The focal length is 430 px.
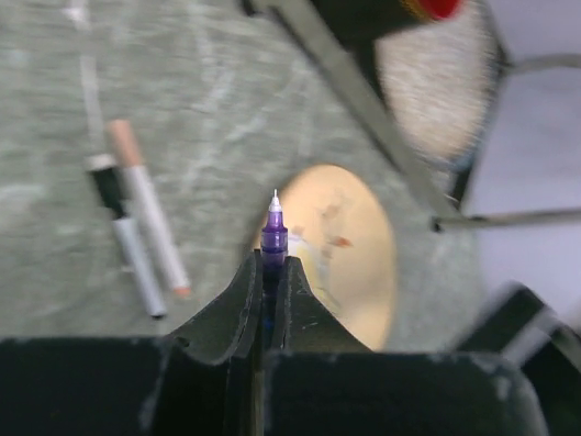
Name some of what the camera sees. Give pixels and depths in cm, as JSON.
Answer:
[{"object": "dark pen", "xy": [274, 238], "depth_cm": 14.7}]

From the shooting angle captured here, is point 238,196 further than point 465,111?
No

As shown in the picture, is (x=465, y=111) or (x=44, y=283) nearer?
(x=44, y=283)

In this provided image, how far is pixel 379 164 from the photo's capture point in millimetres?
498

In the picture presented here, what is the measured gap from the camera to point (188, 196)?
312 mm

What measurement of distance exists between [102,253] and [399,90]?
35.2 cm

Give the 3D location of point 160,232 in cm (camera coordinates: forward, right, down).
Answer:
(28.5, -8.6, 0.9)

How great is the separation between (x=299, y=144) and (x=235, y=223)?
4.20 inches

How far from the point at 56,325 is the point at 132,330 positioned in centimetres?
4.6

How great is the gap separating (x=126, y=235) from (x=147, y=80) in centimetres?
10.7

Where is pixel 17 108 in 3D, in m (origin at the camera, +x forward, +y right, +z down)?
(0.235, -0.151, -0.060)

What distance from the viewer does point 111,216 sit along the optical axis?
0.885 feet

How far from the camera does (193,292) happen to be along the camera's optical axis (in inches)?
12.25

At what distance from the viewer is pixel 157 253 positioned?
288 mm

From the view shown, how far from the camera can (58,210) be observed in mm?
249

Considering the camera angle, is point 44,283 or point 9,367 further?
point 44,283

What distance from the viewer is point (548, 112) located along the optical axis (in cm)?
65.4

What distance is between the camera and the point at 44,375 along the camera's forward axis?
32 millimetres
